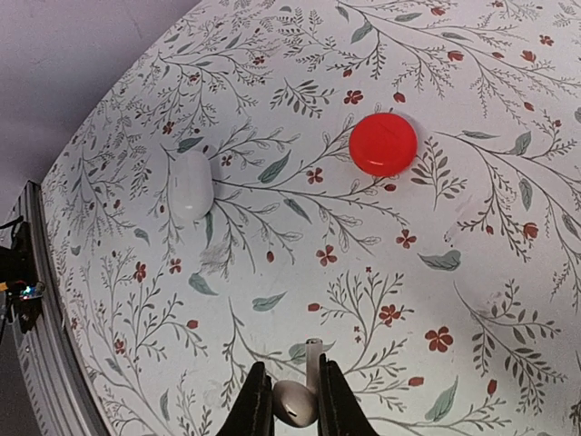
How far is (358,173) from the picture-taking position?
0.725 feet

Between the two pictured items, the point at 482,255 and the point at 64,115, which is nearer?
the point at 482,255

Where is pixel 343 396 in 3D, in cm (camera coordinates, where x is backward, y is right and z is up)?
(-6.8, 1.3, -4.5)

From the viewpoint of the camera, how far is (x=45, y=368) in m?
0.280

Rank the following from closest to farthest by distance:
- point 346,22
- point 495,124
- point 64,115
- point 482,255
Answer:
point 482,255 → point 495,124 → point 346,22 → point 64,115

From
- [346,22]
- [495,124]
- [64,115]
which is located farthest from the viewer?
[64,115]

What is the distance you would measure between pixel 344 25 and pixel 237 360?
330 millimetres

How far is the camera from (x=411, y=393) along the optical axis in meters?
0.157

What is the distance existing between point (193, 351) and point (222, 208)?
0.119m

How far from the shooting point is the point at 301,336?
19.5 centimetres

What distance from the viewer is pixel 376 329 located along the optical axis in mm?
180

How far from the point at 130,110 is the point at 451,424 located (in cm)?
48.5

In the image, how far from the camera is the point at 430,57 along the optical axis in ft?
0.764

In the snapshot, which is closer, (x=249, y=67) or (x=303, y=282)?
(x=303, y=282)

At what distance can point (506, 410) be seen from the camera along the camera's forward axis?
0.130m

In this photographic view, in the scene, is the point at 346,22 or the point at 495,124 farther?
the point at 346,22

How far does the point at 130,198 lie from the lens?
307 mm

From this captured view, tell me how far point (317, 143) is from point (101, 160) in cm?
30.4

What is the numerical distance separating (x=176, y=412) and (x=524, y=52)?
1.431ft

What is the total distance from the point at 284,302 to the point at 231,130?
0.168 metres

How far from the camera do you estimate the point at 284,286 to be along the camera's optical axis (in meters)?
0.212

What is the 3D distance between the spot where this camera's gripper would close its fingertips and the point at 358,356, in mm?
100

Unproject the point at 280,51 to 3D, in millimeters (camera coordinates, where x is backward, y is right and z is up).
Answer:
(-302, -11, 178)

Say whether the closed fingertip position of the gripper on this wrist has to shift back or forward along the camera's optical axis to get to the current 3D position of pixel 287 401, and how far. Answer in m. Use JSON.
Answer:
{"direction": "back", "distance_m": 0.020}

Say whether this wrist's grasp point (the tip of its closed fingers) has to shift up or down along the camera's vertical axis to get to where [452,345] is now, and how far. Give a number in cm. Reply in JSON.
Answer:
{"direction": "down", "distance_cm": 2.6}

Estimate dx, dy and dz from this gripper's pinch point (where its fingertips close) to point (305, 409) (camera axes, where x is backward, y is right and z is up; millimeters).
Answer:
(20, 2, 0)

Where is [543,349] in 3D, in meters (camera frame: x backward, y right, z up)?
(-0.134, 0.155, -0.082)
